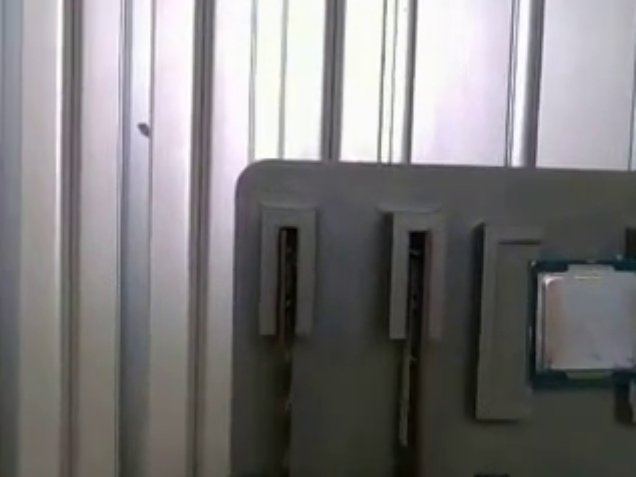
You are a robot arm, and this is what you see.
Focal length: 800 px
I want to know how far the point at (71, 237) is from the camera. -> 244 mm
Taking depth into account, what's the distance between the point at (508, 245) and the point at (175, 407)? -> 114 mm
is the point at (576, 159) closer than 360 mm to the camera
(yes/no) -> Yes
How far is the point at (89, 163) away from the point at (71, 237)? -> 23 mm
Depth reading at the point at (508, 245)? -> 233 mm
